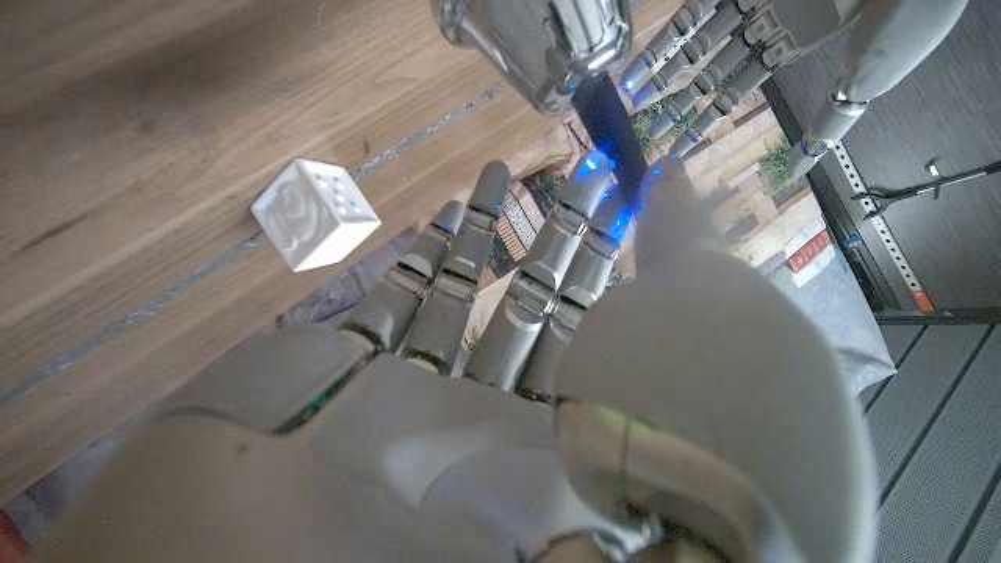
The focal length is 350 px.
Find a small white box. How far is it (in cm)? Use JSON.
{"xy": [313, 211], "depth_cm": 23.9}
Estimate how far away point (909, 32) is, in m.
0.192
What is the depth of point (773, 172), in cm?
75.5
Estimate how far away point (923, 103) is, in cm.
124.1
